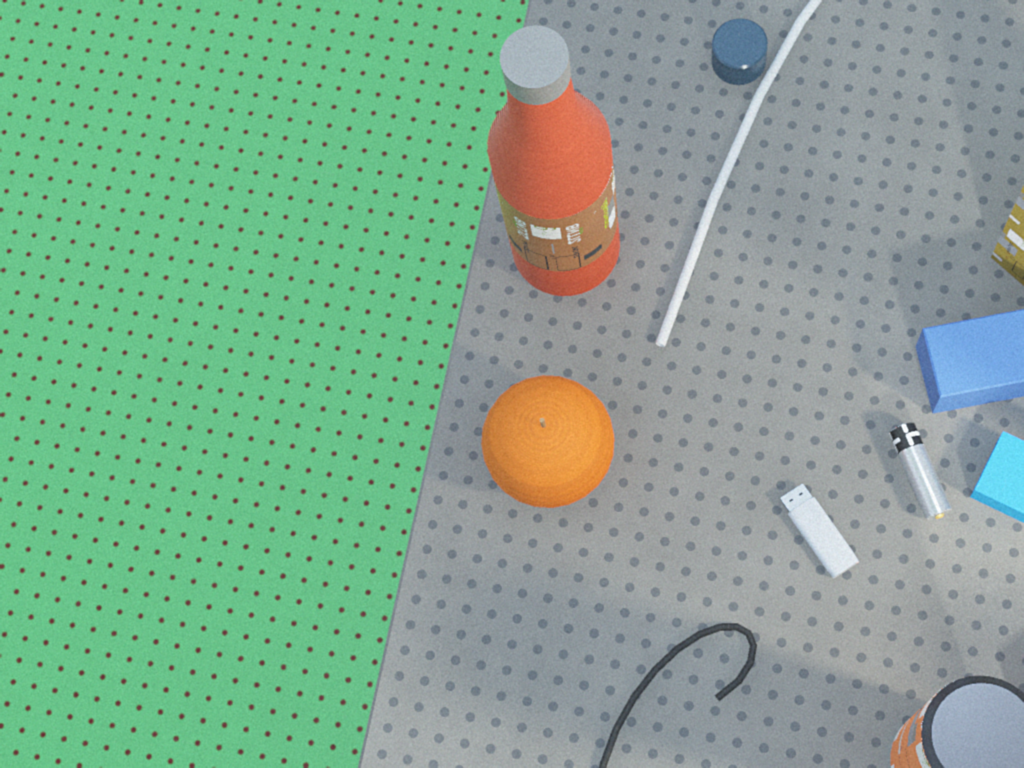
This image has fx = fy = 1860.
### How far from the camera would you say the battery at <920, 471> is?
~0.961 m

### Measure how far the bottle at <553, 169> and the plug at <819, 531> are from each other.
~0.244 m

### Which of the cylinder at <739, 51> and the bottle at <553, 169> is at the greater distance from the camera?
the cylinder

